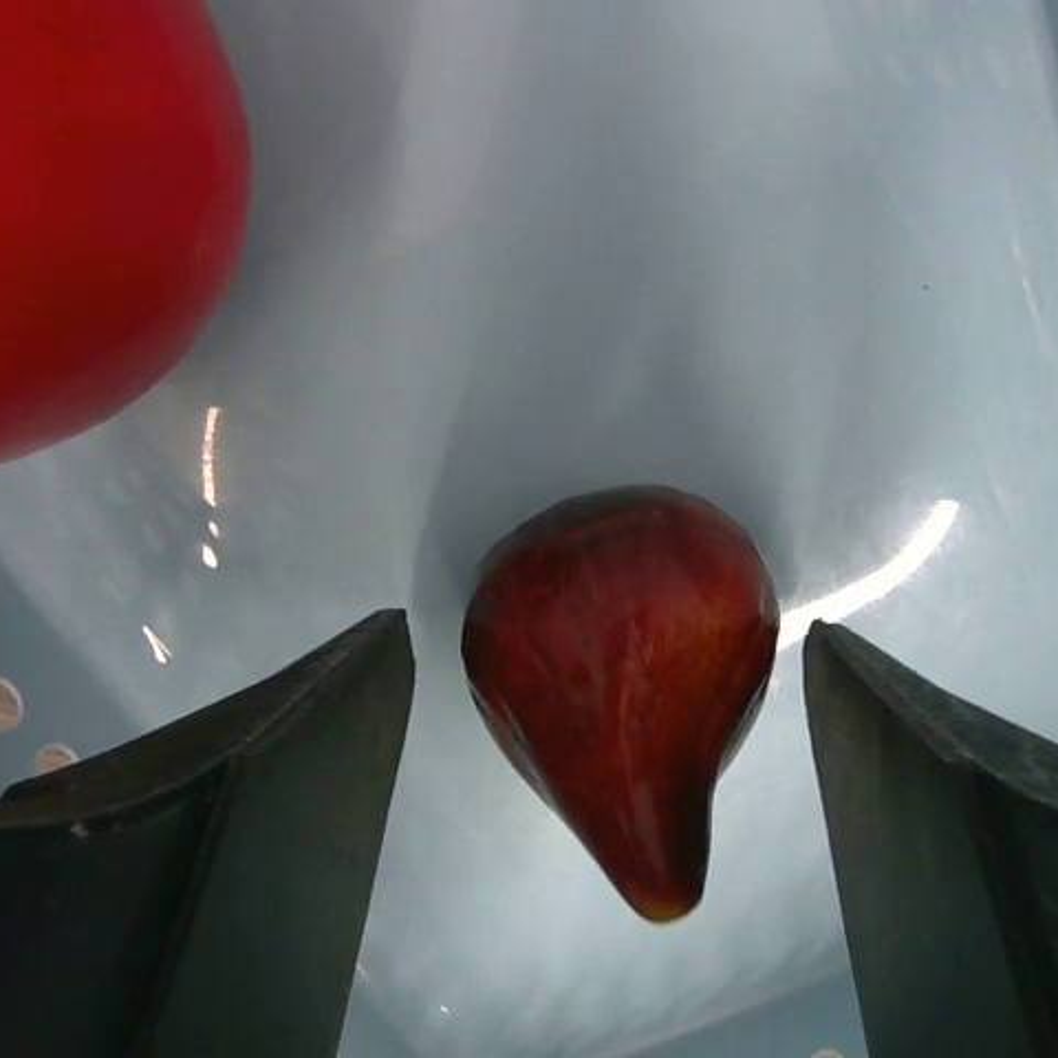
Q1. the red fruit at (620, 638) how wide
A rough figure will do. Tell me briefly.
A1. The width of the red fruit at (620, 638) is 4 cm.

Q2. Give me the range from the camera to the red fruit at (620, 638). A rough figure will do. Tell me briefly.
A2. The red fruit at (620, 638) is at a depth of 12 cm.

